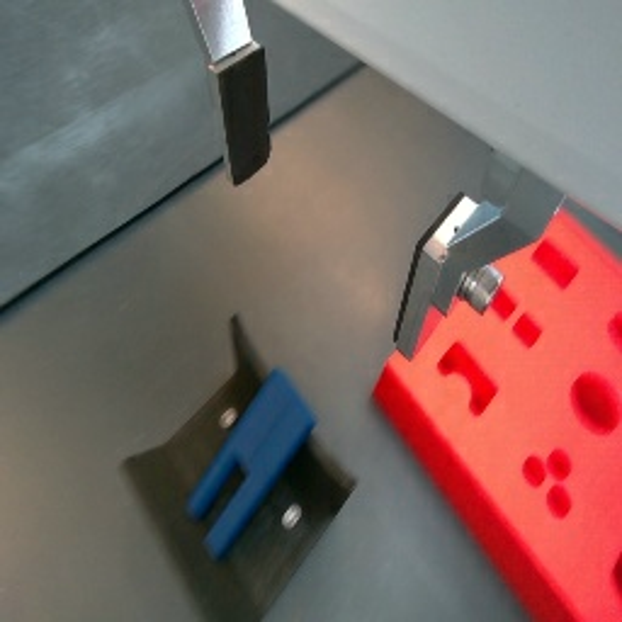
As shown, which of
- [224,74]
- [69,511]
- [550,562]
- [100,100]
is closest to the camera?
[224,74]

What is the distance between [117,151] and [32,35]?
9.2 centimetres

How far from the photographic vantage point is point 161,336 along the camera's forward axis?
33.8 cm

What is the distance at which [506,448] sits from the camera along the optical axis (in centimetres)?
27.2

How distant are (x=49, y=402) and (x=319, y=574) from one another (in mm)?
239

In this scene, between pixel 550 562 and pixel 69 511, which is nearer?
pixel 550 562

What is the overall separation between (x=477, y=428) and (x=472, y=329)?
6.4 centimetres

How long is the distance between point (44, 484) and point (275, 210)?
27.3 cm

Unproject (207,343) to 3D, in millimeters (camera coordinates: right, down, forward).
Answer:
(-86, 22, 339)

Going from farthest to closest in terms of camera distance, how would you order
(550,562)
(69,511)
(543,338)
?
(543,338) > (69,511) > (550,562)

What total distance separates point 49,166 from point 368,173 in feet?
1.051

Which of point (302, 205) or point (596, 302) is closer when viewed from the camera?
point (596, 302)

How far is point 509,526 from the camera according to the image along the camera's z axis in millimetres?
252

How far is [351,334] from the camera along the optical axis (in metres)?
0.355

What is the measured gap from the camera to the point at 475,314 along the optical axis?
1.032 feet

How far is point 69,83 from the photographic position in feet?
1.121

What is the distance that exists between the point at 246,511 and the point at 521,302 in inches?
10.18

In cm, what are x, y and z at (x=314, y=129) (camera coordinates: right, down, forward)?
(1.3, -16.5, 46.1)

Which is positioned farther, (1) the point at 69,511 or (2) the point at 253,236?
(2) the point at 253,236

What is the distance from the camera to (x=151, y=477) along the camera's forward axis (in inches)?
10.45

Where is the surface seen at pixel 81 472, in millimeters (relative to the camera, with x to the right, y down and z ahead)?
(-171, 93, 288)

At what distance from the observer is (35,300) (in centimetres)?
34.2

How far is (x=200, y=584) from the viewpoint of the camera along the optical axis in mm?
238
